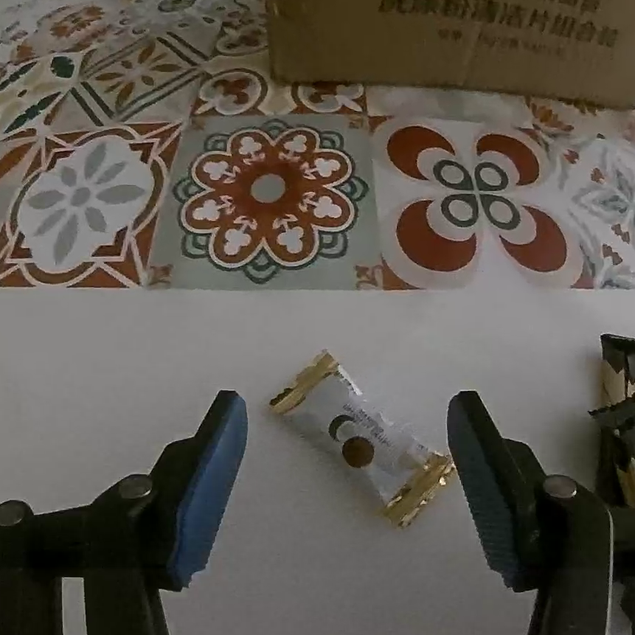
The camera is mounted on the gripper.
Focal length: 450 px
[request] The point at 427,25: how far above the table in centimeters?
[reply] Its height is 4.2 centimeters.
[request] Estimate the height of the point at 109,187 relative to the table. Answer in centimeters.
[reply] It's 0.0 centimeters up.
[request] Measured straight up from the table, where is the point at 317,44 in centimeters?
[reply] Its height is 2.9 centimeters.
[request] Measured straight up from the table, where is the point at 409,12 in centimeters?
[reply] Its height is 4.9 centimeters.
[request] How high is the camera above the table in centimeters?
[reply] It's 14.4 centimeters up.
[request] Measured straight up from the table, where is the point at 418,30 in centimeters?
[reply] Its height is 3.9 centimeters.
